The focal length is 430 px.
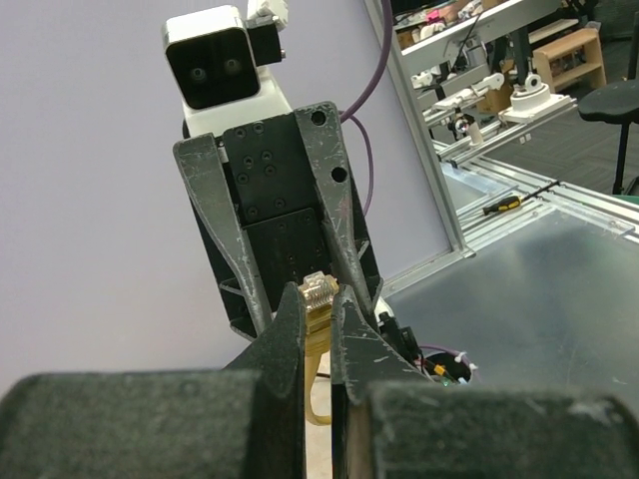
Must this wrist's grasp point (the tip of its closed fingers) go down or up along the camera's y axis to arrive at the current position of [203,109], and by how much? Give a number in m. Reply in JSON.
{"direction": "up", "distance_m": 0.092}

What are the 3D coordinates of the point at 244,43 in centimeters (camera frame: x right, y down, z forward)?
(-3.8, -10.0, 21.9)

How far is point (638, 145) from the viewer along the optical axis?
2.425 metres

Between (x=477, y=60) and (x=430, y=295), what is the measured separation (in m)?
0.524

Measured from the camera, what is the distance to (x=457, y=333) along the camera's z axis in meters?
0.718

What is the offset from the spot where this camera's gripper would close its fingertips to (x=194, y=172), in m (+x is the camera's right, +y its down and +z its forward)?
(-0.063, -0.052, 0.063)

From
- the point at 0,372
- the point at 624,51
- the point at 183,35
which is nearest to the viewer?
the point at 183,35

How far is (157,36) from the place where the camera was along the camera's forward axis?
0.696m

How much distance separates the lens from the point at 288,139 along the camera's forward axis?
0.739ft

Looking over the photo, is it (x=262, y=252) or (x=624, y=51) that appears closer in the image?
(x=262, y=252)

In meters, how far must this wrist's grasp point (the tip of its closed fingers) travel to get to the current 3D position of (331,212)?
0.067

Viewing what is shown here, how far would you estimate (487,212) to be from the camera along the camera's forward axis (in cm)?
99.7

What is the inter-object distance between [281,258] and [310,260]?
0.051 ft

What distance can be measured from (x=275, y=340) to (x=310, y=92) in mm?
734

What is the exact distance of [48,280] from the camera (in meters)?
0.801

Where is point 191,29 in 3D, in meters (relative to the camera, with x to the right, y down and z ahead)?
(-0.064, -0.104, 0.213)

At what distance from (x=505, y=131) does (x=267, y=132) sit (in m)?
1.338

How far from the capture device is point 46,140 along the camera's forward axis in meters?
0.719

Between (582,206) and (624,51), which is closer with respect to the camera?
(582,206)

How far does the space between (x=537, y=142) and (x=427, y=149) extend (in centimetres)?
263.8

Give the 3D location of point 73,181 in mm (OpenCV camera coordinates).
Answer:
(-429, -102, 750)

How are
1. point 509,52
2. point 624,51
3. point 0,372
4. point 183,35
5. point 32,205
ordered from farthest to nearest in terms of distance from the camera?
point 624,51 > point 509,52 > point 0,372 > point 32,205 > point 183,35

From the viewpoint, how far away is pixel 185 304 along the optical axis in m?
0.871

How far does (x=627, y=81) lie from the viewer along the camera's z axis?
1778 millimetres

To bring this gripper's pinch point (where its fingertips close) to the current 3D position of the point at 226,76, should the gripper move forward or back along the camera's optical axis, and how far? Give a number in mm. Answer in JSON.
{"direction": "forward", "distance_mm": 80}

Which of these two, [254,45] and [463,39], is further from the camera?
[463,39]

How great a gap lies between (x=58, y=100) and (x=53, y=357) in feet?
1.637
